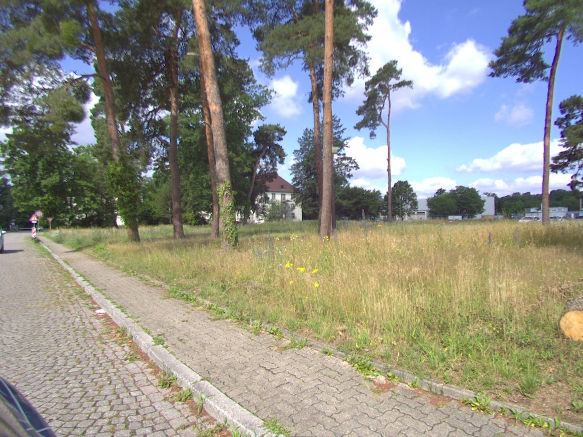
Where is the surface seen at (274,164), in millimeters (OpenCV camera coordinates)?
(-3138, -9631, 66556)

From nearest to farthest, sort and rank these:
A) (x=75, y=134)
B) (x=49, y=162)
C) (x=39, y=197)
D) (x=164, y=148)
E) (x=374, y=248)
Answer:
(x=374, y=248)
(x=75, y=134)
(x=164, y=148)
(x=49, y=162)
(x=39, y=197)

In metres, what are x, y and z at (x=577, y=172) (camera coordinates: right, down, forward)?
(27.71, -4.34, 34.42)

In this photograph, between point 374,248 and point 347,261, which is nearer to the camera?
point 347,261

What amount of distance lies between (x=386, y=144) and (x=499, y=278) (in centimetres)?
4637

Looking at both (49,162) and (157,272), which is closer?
(157,272)

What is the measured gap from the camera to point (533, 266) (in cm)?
541

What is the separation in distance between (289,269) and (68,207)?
6508cm

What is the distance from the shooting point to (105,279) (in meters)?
9.74

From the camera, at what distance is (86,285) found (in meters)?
8.83

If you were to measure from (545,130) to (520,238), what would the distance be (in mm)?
22555

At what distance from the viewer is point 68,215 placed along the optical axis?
5953cm

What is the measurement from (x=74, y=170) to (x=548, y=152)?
65.2 m

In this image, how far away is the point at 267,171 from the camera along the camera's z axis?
6826cm

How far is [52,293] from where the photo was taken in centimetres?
823

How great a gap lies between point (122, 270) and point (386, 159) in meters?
42.5

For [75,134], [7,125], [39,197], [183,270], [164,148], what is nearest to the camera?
[183,270]

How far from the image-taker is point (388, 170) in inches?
1932

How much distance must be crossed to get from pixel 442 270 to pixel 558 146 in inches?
1397

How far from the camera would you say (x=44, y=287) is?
29.7 feet

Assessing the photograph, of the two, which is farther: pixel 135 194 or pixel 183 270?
pixel 135 194

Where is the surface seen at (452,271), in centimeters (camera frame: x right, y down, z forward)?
(259, 84, 578)

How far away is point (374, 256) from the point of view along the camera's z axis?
802 centimetres
